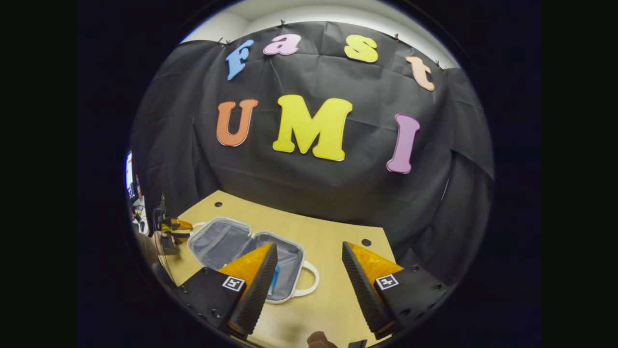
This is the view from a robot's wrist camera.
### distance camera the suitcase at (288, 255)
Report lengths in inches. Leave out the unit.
22.5

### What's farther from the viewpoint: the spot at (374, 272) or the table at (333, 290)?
table at (333, 290)

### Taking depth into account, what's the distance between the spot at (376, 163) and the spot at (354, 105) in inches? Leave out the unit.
12.6

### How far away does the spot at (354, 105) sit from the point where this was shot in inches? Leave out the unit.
24.2

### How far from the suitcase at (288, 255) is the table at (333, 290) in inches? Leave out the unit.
9.2

